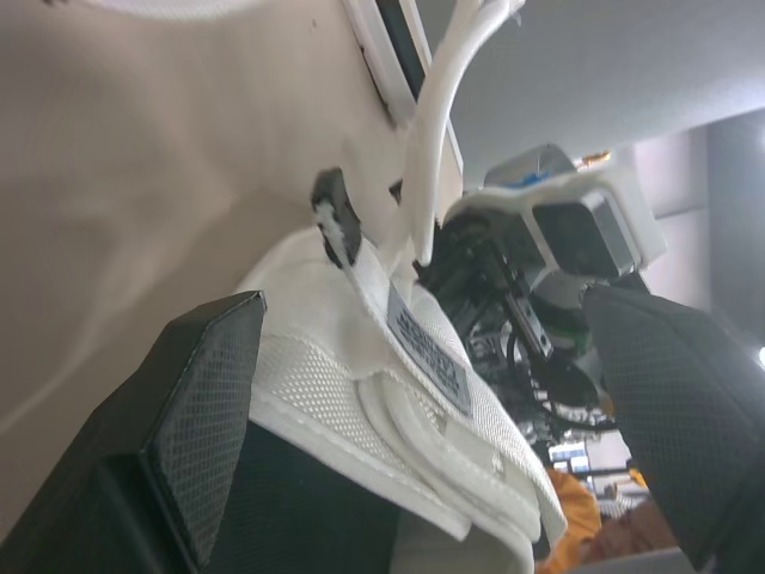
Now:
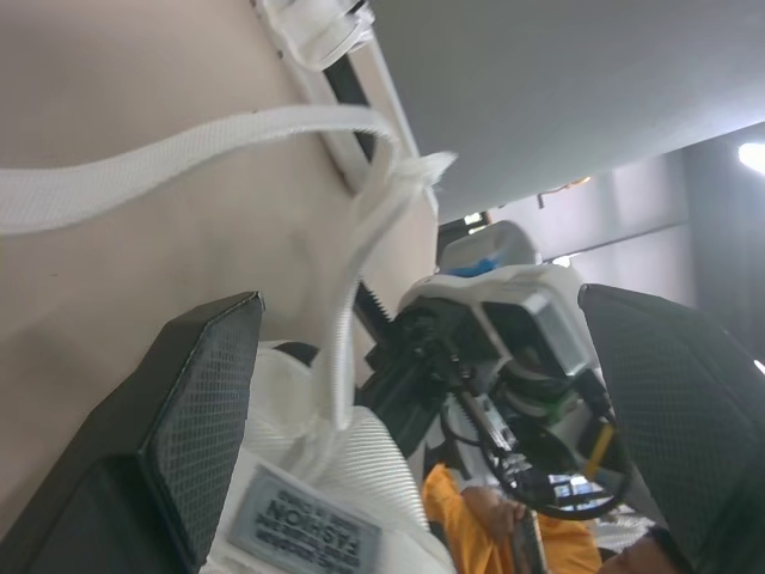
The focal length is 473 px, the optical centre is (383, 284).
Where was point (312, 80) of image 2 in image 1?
[363, 1]
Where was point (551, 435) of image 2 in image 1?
[576, 368]
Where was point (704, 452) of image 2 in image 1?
on the gripper
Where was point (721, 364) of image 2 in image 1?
on the gripper
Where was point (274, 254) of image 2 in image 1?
[330, 154]
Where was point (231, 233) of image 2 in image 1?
[296, 123]
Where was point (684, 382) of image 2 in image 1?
on the gripper
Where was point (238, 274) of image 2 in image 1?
[303, 161]
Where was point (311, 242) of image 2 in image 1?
[359, 156]
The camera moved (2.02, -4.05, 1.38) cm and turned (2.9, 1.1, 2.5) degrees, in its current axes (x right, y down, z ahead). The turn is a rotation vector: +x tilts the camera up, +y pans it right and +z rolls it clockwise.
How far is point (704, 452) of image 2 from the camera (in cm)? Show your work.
Match in image 1: it moves with the camera, so can't triangulate
Estimated depth: about 6.5 cm
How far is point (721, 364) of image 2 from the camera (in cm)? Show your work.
Match in image 1: it moves with the camera, so can't triangulate
Estimated depth: about 6.4 cm
